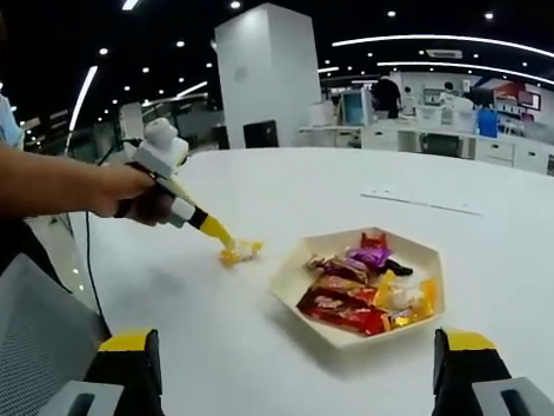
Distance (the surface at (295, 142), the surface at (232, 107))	100 centimeters.
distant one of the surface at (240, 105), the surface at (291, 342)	The surface at (240, 105).
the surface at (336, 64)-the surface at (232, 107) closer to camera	The surface at (232, 107).
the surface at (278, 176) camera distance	87 centimeters.
